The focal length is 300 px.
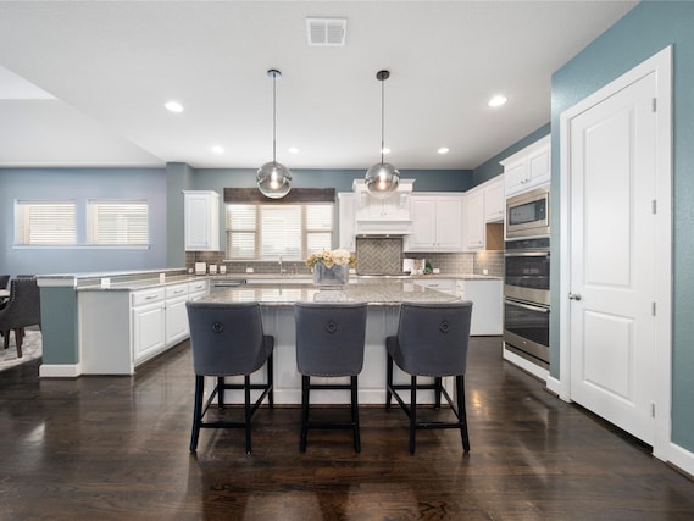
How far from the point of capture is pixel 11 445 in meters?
1.93

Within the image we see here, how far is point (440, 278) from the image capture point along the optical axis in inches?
202

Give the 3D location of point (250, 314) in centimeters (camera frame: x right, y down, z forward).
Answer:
(-60, 33, 187)

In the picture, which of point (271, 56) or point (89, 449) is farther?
point (271, 56)

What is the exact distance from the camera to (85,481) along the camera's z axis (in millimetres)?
1645

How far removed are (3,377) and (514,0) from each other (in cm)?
559

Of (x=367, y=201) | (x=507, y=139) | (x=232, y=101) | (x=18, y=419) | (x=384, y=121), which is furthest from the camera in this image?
(x=367, y=201)

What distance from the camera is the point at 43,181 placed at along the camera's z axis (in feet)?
18.5

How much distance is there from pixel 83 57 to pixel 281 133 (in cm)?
212

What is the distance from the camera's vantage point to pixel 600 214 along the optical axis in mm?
2436

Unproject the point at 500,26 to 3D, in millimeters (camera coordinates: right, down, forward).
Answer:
(1108, -1700, 2274)

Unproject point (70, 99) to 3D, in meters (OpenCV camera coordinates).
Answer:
(-2.96, -1.72, 3.10)

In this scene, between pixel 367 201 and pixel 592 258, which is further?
pixel 367 201

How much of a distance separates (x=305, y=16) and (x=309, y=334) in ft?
7.19

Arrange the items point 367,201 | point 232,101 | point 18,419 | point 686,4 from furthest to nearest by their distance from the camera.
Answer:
1. point 367,201
2. point 232,101
3. point 18,419
4. point 686,4

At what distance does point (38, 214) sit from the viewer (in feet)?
18.6

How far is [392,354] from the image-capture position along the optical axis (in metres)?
2.22

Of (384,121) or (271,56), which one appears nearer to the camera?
(271,56)

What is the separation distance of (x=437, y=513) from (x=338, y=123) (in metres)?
3.81

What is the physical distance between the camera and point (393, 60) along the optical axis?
2.61 m

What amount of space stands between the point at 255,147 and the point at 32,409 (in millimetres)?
3906

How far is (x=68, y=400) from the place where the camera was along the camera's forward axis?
2563 millimetres

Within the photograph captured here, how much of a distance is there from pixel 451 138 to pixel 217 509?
4729mm
